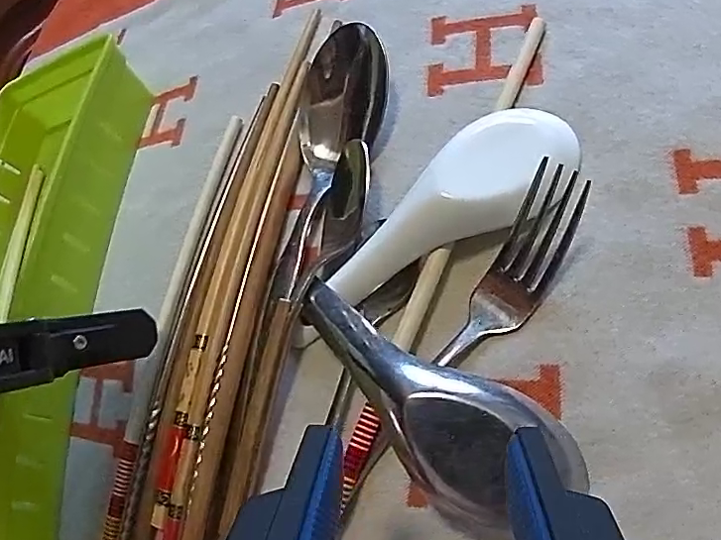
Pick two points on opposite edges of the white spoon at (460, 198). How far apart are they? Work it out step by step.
Actual size ≈ 9.4 cm
Endpoints: (342, 297), (557, 117)
Size in the image = √((557 - 342)² + (297 - 117)²) = 280 px
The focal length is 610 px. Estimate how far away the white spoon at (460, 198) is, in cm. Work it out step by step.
Depth = focal length · actual size / size in the image = 610 · 9.4 / 280 = 20.5 cm
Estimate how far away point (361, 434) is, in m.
0.18
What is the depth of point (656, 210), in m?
0.18
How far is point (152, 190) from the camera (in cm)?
27.0
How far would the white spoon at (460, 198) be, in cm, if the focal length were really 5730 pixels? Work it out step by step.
Depth = focal length · actual size / size in the image = 5730 · 9.4 / 280 = 192.4 cm
